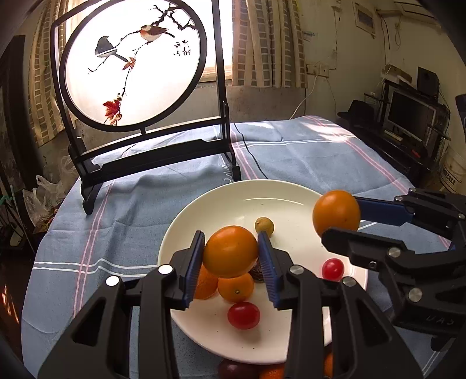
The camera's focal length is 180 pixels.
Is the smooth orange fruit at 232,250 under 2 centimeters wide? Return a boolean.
false

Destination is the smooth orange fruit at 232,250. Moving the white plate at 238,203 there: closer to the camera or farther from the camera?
closer

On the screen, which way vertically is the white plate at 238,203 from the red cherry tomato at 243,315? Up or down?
up

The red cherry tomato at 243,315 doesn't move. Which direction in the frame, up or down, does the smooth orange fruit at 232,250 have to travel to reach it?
down

